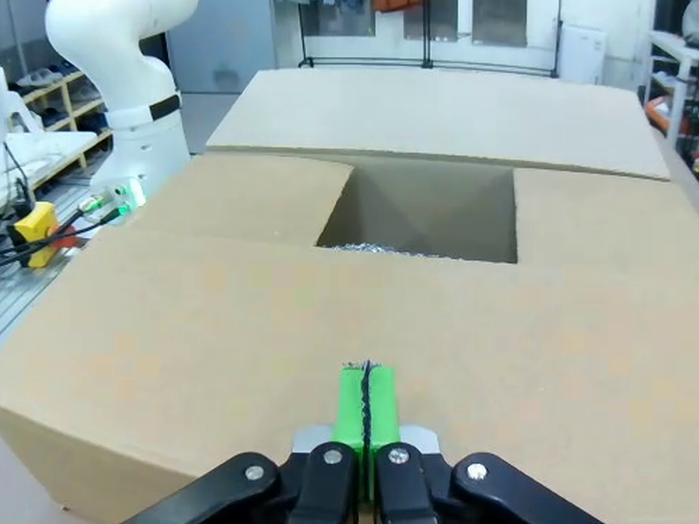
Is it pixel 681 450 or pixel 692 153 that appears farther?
pixel 692 153

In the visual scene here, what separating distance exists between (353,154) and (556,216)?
148 millimetres

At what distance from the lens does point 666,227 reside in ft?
0.832

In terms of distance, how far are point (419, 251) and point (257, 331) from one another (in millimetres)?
204

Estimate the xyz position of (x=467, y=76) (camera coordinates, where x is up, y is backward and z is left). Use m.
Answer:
(0.150, -0.387, -0.096)

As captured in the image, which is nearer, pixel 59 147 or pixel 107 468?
pixel 107 468

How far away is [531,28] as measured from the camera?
3468 millimetres

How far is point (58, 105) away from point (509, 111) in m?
3.310

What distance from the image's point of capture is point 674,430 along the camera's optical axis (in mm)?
145

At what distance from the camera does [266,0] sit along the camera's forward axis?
3413mm

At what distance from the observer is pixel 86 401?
17.1cm

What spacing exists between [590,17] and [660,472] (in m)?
4.079

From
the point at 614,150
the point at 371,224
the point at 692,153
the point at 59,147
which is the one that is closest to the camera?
the point at 614,150

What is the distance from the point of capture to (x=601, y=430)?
5.91 inches

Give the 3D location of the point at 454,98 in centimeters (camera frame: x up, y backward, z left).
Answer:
(12.4, -36.8, -8.0)

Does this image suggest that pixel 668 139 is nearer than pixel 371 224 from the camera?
No

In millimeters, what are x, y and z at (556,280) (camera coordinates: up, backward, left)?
(-9, -213, -92)

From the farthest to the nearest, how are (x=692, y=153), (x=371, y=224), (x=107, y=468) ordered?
(x=692, y=153) > (x=371, y=224) > (x=107, y=468)

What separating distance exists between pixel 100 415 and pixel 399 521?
129 mm

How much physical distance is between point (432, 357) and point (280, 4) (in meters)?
4.112

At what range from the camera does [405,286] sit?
8.57 inches

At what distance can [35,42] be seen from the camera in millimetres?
2641

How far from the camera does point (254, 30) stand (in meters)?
3.572
